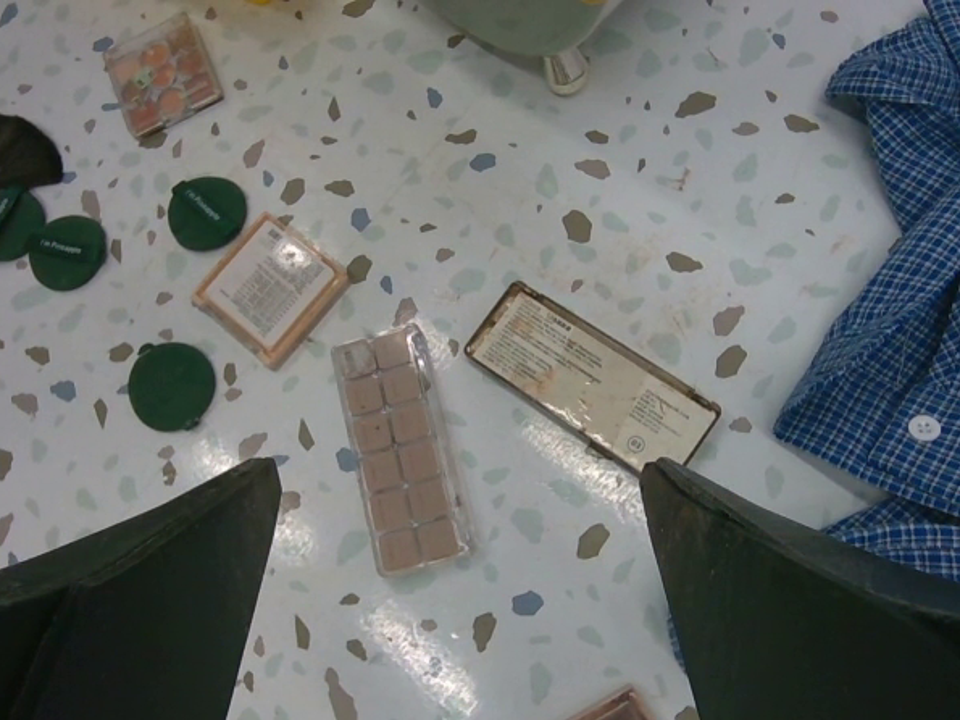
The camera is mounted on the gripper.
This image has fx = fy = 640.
Prompt: Could you check if the round green disc at column 171, row 383 is to the left or right of the palette at column 415, row 509 in this image?
Response: Left

Prompt: Is the round green disc at column 171, row 383 located up or down from the palette at column 415, row 509, as seen in the picture?
Response: Up

Prompt: Is 20 centimetres forward too short, in the sense that the gripper's fingertips would stop short of the palette at column 415, row 509? Write 1 for yes and 0 for no.
Response: 0

